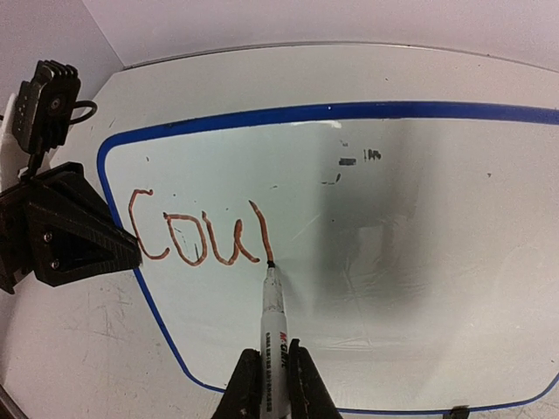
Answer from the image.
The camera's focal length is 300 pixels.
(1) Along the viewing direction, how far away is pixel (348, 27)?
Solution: roughly 0.468 m
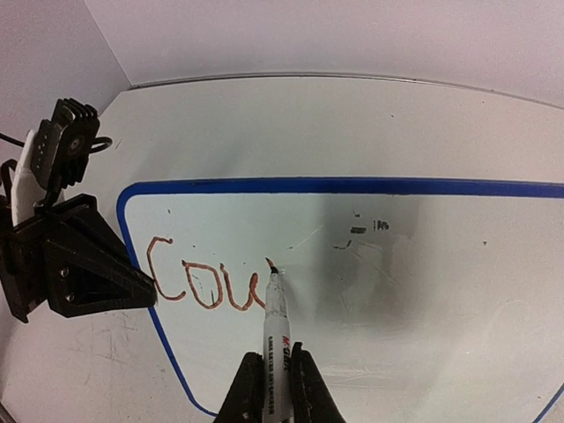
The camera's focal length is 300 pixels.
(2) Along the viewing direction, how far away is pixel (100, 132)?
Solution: roughly 0.595 m
